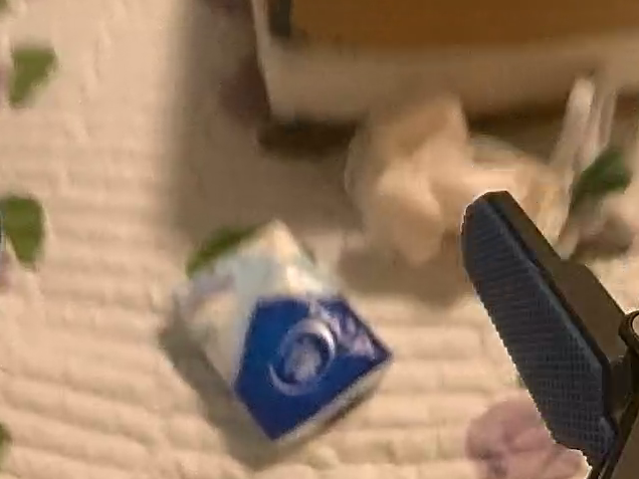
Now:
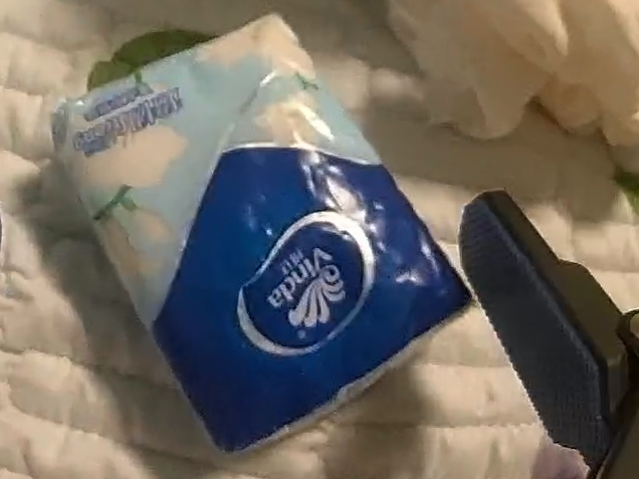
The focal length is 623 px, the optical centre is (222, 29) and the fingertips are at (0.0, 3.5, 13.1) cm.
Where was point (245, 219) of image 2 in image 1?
[270, 332]
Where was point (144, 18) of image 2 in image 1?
[211, 226]
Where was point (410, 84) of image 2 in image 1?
[366, 239]
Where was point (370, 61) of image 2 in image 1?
[345, 226]
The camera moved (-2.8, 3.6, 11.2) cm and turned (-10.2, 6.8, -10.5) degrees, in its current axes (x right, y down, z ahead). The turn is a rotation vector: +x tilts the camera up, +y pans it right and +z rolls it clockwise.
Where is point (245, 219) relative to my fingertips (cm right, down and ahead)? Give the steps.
Match in image 1: (270, 332)
Lens distortion: significant, but it mostly cancels in the depth
Without the rotation = (270, 332) rotated by (10.2, -6.8, 10.5) degrees = (153, 202)
Shift in x = 153 - 245 = -92 px
Pixels from centre = 153 - 222 = -69 px
Depth = (focal length * move right - pixels from centre * move ahead) / shift = (623 * (-2.8) - (-69) * 11.2) / (-92) = (-1744.4 - (-772.8)) / (-92) = -971.6 / (-92) = 10.6 cm
Right of the camera = (x - centre x) * depth / focal length = (245 - 222) * 10.6 / 623 = 0.4 cm
Down from the camera = (y - centre y) * depth / focal length = (219 - 29) * 10.6 / 623 = 3.2 cm
From the fingertips = (right, down, depth) - fingertips = (0.4, 3.2, 10.6) - (0.0, 3.5, 13.1) = (0.4, -0.3, -2.5) cm
Between the fingers? yes
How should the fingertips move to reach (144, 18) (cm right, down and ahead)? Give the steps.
Match in image 1: (211, 226)
Lens distortion: too large to triangulate
Depth ≈ 15.6 cm
Right of the camera = (x - centre x) * depth / focal length = (144 - 222) * 15.6 / 623 = -2.0 cm
Down from the camera = (y - centre y) * depth / focal length = (18 - 29) * 15.6 / 623 = -0.3 cm
From the fingertips = (right, down, depth) - fingertips = (-2.0, -0.3, 15.6) - (0.0, 3.5, 13.1) = (-2.0, -3.8, 2.5) cm
Between the fingers? no
